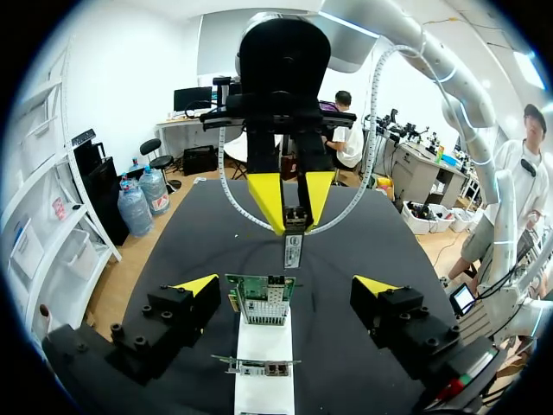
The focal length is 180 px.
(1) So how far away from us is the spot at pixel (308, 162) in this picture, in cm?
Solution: 15.1 centimeters
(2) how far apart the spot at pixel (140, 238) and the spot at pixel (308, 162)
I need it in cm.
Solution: 170.8 centimeters
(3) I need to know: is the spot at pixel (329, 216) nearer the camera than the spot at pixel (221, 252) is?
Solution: no
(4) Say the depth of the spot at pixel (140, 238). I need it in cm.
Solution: 122.3 centimeters
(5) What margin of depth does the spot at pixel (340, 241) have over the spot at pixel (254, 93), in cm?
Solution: 27.0 centimeters
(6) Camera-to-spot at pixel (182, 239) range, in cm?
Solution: 36.7 centimeters
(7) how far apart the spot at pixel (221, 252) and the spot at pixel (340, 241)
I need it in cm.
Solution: 26.5 centimeters
